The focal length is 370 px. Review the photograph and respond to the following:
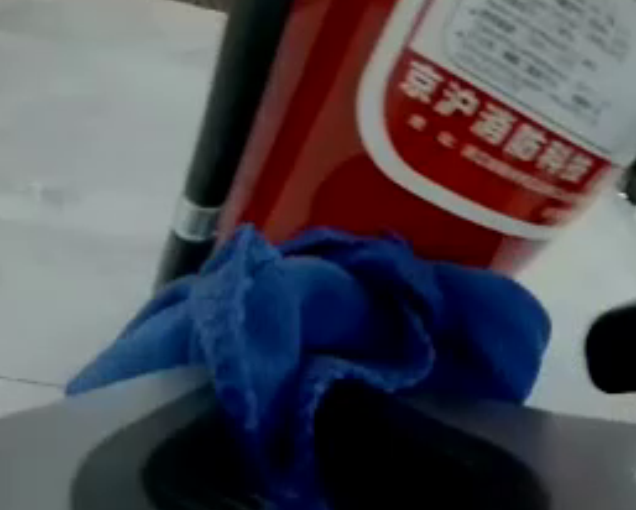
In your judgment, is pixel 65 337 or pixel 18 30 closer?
pixel 65 337

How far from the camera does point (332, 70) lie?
0.07 metres

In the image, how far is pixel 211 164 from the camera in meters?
0.09

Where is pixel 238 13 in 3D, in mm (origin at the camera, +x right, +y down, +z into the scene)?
(-16, -49, 65)

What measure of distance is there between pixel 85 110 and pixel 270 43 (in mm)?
206

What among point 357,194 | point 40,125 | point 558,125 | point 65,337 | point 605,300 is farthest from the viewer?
point 605,300

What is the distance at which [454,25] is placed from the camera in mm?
58

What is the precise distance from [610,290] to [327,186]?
1.379 ft

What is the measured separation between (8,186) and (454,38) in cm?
19.9

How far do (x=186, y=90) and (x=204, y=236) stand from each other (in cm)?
22.5

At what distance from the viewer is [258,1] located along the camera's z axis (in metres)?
0.06

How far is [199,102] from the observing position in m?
0.27

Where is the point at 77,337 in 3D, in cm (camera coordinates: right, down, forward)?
(-9.0, 3.5, 12.9)

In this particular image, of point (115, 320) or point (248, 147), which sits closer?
point (248, 147)

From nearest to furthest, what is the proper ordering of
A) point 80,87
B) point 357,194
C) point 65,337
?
point 357,194
point 65,337
point 80,87

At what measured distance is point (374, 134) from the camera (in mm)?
75

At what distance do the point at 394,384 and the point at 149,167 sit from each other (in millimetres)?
181

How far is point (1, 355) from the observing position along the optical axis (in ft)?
0.36

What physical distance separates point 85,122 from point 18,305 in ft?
0.44

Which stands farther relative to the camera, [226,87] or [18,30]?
[18,30]

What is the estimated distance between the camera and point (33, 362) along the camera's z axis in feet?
0.38

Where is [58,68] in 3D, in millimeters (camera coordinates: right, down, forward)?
(-197, -134, 219)

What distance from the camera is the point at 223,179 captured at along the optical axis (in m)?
0.09
